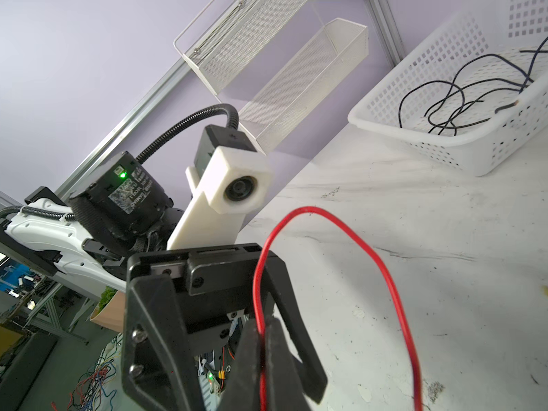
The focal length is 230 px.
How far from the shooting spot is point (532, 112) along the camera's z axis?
281mm

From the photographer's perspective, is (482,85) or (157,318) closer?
(157,318)

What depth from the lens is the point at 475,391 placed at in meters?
0.227

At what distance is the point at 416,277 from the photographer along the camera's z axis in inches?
12.43

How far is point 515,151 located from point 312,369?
406 mm

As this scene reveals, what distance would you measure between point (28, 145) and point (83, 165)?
11.7cm

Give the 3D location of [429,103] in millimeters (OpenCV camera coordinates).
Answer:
(317, -196, 488)

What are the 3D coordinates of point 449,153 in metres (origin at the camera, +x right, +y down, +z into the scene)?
(0.235, -0.066, 0.324)

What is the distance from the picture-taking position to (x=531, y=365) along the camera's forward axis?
0.715 ft

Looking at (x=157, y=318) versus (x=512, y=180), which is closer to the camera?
(x=157, y=318)

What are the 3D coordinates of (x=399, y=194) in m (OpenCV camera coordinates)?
(0.217, -0.019, 0.415)

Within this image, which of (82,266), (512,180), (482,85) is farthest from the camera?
(482,85)

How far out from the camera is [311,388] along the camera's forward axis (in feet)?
0.423

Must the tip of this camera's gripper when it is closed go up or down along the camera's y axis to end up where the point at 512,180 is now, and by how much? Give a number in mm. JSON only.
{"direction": "up", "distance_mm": 79}

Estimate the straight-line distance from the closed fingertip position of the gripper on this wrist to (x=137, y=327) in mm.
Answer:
71

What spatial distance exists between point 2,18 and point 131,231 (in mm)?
591

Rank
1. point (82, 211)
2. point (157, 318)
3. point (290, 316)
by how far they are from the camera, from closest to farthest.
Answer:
1. point (157, 318)
2. point (290, 316)
3. point (82, 211)

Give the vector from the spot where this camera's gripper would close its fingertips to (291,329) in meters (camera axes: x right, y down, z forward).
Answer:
(0.017, 0.022, 0.047)

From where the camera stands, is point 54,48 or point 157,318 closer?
point 157,318

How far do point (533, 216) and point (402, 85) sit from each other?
31.1 centimetres

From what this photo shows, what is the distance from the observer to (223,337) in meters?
0.175

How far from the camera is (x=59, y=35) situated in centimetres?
44.6

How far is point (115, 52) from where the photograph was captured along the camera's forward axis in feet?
1.596

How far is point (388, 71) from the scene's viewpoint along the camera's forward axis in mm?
714

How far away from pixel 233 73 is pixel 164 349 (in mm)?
483

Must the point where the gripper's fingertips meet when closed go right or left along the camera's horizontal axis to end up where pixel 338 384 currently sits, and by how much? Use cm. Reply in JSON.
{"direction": "right", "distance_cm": 8.5}

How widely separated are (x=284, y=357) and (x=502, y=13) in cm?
67.4
